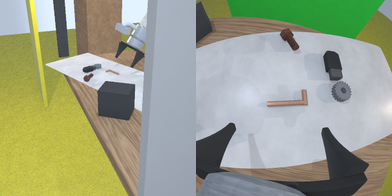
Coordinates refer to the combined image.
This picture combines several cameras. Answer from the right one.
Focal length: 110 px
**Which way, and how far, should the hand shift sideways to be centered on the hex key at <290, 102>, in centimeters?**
Right 1.2 cm.

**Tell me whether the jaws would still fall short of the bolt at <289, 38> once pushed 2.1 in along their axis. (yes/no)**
Yes.

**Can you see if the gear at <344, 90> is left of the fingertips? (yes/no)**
No.

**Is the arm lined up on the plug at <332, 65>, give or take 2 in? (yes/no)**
No.

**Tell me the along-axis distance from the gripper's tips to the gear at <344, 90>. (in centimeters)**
~6.4 cm.

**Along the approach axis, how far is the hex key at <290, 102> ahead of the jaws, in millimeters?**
~44 mm.

